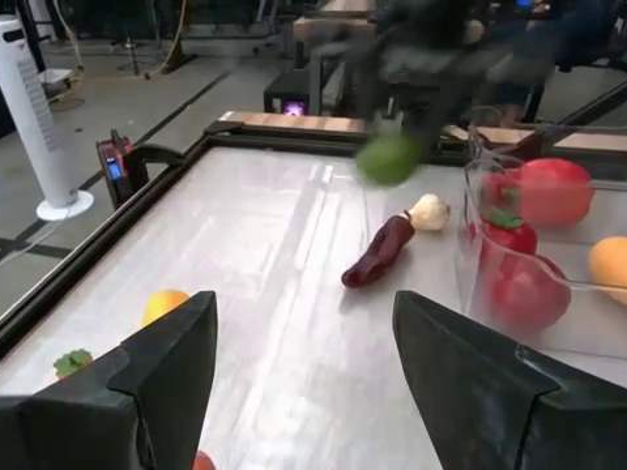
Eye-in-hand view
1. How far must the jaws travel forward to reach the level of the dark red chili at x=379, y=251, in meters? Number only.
0.325
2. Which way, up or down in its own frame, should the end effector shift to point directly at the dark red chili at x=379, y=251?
down
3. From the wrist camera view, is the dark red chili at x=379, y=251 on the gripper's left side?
No.
